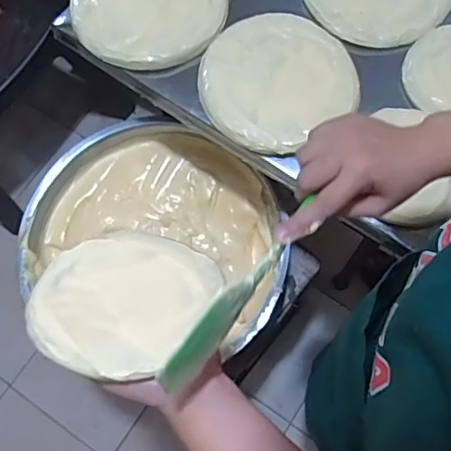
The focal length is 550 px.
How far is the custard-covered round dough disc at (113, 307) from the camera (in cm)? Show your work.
Opposite edges: (28, 294), (218, 294)
True size ≈ 15.1 cm
Size in the image = 218 - 28 = 190 px
Distance from the camera = focal length * true size / size in the image = 550 * 15.1 / 190 = 43.7 cm
